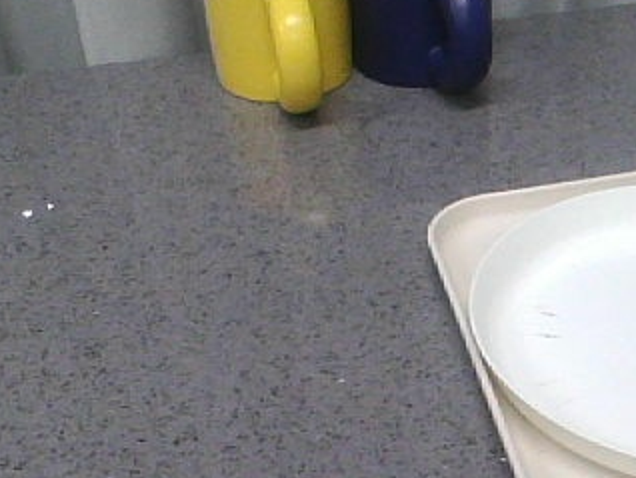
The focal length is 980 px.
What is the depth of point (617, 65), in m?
0.612
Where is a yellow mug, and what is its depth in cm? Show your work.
Pixel: (279, 17)
Endpoints: (208, 27), (348, 21)
Size in pixels = √((348 - 208)² + (27 - 21)²) = 140 px
Real size ≈ 8.3 cm
Distance = focal length · real size / size in pixels = 980 · 8.3 / 140 = 58.1 cm
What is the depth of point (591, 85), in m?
0.592
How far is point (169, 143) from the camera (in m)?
0.564
